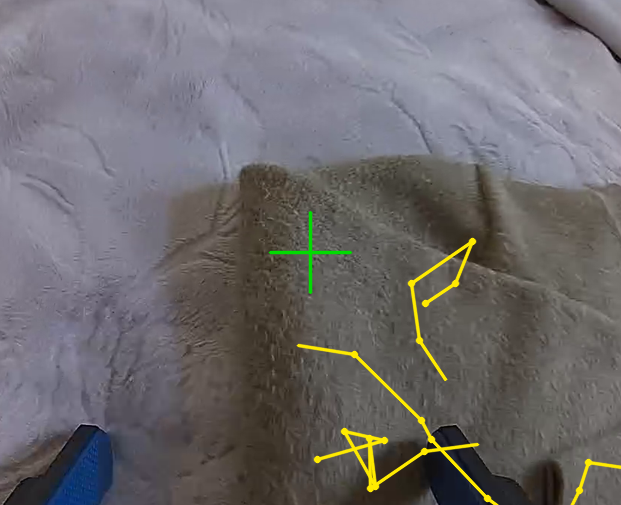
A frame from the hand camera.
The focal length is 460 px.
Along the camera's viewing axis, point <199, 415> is 10 cm out.
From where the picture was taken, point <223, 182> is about 14 cm away.
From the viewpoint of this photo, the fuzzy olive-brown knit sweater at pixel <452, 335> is 13 cm away.
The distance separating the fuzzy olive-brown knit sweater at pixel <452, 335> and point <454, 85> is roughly 13 cm.
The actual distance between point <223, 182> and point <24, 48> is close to 10 cm.
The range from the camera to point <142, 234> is 12 cm.
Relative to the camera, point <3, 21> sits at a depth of 15 cm.
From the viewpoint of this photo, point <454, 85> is 20 cm away.
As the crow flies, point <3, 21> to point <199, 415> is 18 cm.
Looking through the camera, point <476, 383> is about 12 cm away.
